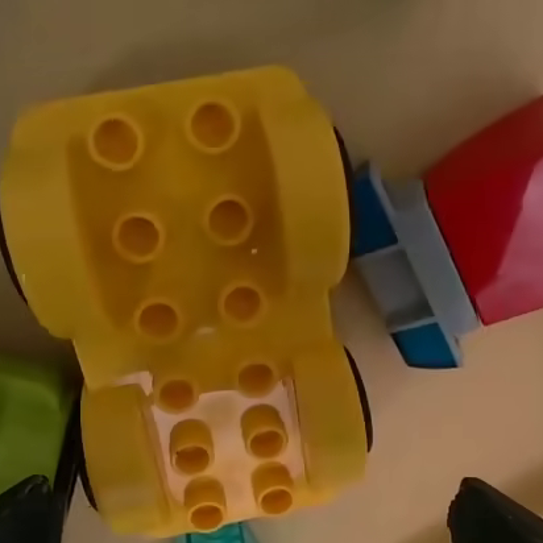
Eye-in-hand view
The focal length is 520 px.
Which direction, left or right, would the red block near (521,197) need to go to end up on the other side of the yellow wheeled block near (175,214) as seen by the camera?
Left
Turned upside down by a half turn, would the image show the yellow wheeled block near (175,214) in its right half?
Yes
